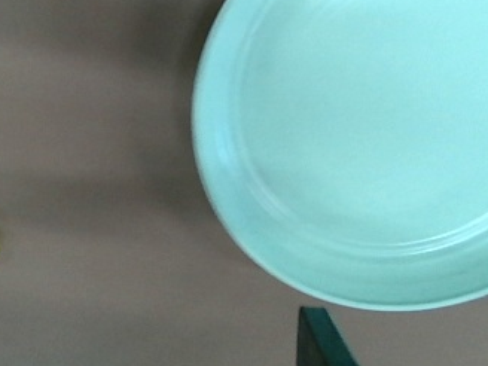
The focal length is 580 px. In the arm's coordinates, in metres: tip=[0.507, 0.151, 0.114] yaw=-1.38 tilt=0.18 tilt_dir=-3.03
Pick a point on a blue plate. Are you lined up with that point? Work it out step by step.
Blue plate: at (418, 101)
Where the gripper would land: (151, 160)
Gap right in the picture ≈ 0.123 m
Gap up in the picture ≈ 0.030 m
Picture right, in the arm's axes = (cos(yaw), sin(yaw)) = (cos(-1.38), sin(-1.38)) = (0.190, -0.982)
Picture up, in the arm's axes = (-sin(yaw), cos(yaw)) = (0.982, 0.190)
Move = gap right × picture right + gap up × picture up = 0.123 × (0.190, -0.982) + 0.030 × (0.982, 0.190) = (0.053, -0.115) m
Target = tip + move = (0.507, 0.151) + (0.053, -0.115) = (0.560, 0.036) m
Distance to move = √(0.053² + (-0.115)²) = 0.127 m
Lined up (within 0.02 m)? 0.127 ≥ 0.02, so no
